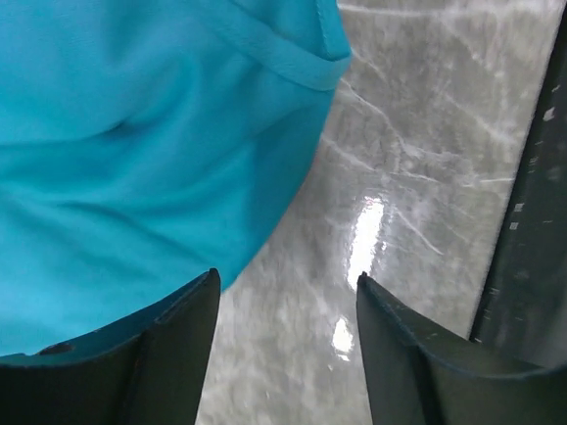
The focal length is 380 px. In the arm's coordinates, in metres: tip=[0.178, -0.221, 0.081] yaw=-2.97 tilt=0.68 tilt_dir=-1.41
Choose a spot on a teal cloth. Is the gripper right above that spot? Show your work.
Teal cloth: at (157, 124)
Going straight down, the gripper lands at: (292, 243)
Gap right in the image ≈ -0.065 m
Gap up in the image ≈ 0.064 m
Image right, in the arm's axes = (cos(yaw), sin(yaw)) = (cos(-2.97), sin(-2.97)) = (-0.985, -0.171)
Image up, in the arm's axes = (-sin(yaw), cos(yaw)) = (0.171, -0.985)
Move = gap right · image right + gap up · image up = -0.065 · (-0.985, -0.171) + 0.064 · (0.171, -0.985) = (0.075, -0.052) m
New position = tip + move = (0.178, -0.221) + (0.075, -0.052) = (0.253, -0.273) m
Length of the move = √(0.075² + (-0.052)²) = 0.091 m
Lined up (within 0.02 m)? 0.091 ≥ 0.02, so no
